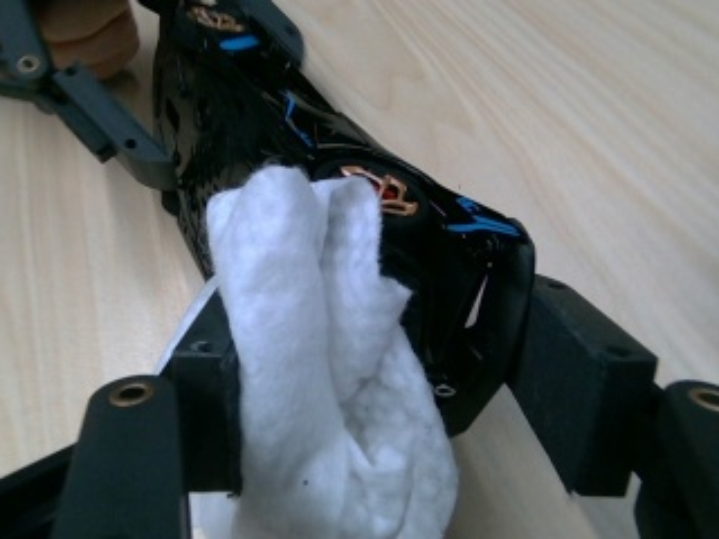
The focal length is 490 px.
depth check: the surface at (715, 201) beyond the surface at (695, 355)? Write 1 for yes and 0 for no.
1

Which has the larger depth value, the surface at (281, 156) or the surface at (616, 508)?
surface at (616, 508)

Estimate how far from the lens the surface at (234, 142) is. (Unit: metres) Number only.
0.109

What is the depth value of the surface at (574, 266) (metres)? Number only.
0.153

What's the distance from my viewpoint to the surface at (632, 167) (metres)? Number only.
0.172

